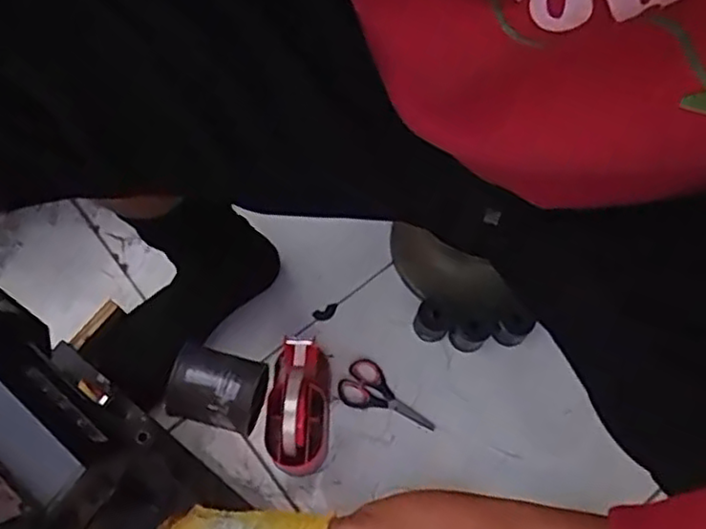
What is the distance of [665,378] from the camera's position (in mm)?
482

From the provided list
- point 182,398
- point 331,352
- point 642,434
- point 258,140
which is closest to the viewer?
point 182,398

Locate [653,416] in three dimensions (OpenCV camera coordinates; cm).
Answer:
(20.4, 10.4, 47.3)

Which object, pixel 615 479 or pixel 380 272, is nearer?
pixel 615 479

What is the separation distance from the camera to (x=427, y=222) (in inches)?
22.75

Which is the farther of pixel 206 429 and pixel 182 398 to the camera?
pixel 206 429

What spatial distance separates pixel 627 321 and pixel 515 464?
0.339 meters

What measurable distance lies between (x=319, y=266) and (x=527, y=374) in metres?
0.292

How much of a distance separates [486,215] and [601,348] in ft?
0.455

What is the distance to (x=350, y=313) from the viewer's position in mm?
868

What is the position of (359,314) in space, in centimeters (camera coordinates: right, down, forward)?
(0.8, 6.4, 86.9)

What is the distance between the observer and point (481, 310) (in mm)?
819

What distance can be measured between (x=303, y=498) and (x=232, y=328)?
221 millimetres

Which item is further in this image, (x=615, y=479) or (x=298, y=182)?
(x=615, y=479)

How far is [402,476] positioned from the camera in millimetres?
794

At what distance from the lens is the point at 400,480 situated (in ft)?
2.601

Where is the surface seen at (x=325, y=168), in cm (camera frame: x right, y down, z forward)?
(-2.3, -7.9, 55.9)

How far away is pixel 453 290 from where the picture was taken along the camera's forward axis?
0.826m

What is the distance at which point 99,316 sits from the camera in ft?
2.644

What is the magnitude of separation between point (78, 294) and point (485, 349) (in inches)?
20.92

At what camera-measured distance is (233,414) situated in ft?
1.221

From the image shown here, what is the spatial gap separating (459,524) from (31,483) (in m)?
0.173

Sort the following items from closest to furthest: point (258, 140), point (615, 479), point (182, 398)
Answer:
point (182, 398) < point (258, 140) < point (615, 479)
